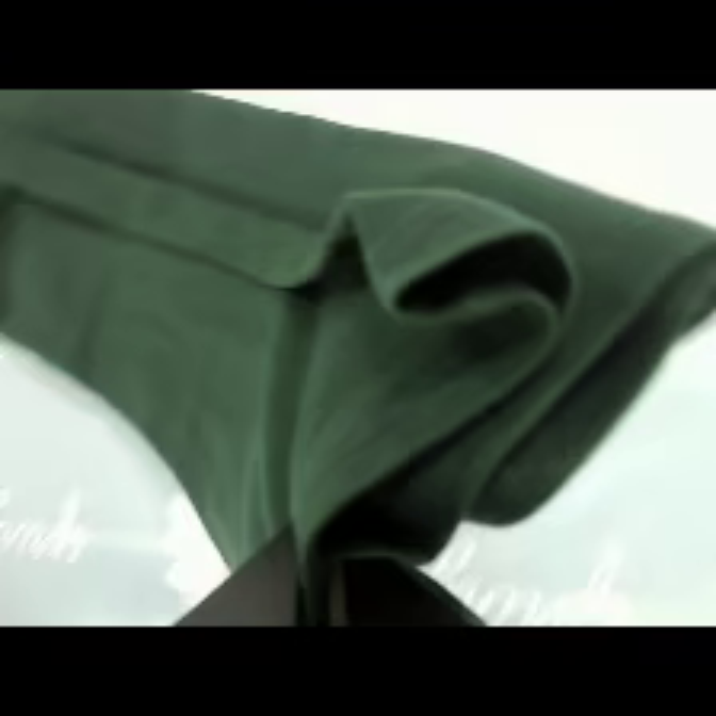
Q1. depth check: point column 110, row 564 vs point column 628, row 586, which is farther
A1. Point column 110, row 564

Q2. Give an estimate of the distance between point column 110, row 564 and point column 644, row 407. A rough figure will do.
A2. 316mm

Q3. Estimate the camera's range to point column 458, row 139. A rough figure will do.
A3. 327mm

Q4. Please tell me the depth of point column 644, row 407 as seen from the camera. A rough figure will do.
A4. 306mm

